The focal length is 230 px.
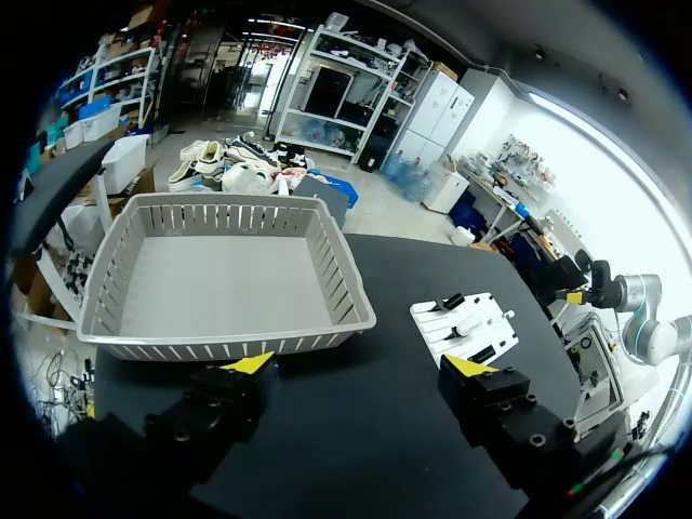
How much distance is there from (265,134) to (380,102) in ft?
5.55

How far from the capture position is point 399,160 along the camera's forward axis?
116.49 inches

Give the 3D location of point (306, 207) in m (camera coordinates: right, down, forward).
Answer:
(-0.094, -0.111, 0.369)

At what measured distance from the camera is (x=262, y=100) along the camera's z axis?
2.76 meters

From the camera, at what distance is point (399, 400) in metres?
0.27

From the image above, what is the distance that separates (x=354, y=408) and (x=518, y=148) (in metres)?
4.04

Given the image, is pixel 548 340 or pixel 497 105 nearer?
pixel 548 340

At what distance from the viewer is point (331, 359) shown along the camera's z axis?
0.903 ft

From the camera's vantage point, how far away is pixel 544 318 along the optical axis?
63.8 centimetres

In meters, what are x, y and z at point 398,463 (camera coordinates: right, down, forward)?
(0.044, 0.233, 0.203)

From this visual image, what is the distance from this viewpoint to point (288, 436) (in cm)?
18.8

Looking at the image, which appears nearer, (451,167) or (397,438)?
(397,438)

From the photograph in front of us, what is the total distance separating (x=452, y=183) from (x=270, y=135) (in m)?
2.58

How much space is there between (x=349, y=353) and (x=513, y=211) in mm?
2932

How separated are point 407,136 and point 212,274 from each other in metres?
3.34

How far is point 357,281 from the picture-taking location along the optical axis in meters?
0.27

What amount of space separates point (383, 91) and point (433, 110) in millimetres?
773

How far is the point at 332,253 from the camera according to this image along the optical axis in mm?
324

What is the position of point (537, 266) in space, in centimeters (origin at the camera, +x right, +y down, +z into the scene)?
(184.1, -6.1, 187.2)

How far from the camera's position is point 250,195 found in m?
0.31

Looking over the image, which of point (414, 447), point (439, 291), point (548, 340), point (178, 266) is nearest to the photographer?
point (414, 447)

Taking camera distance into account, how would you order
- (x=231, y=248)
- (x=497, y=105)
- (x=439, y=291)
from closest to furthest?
(x=231, y=248) < (x=439, y=291) < (x=497, y=105)

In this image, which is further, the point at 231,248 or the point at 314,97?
the point at 314,97
